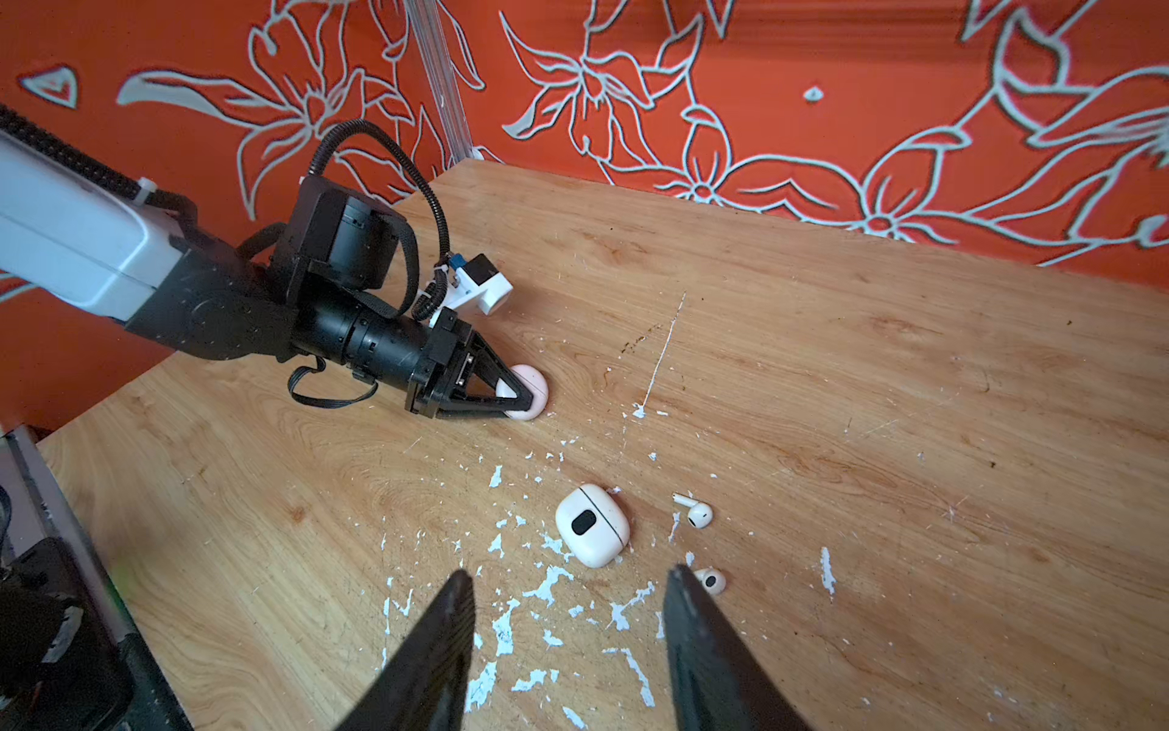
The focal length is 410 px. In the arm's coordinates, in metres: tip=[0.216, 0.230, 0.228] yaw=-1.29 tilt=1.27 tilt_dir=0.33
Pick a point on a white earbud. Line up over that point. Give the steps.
White earbud: pixel (700, 513)
Spot straight below the gripper: (627, 722)
Error right in the image: about 0.065 m
Error up in the image: about 0.111 m
Image right, in the arm's axes = (cos(yaw), sin(yaw)) = (cos(-1.29), sin(-1.29)) = (0.277, -0.961)
Image up, in the arm's axes = (-sin(yaw), cos(yaw)) = (0.961, 0.277)
Move = error right * image right + error up * image up = 0.065 * (0.277, -0.961) + 0.111 * (0.961, 0.277) = (0.125, -0.032) m
New position = tip + move = (0.216, 0.230) + (0.125, -0.032) = (0.341, 0.198) m
Length of the move = sqrt(0.125^2 + (-0.032)^2) = 0.129 m
Lined up already (within 0.02 m)? 0.129 >= 0.02, so no
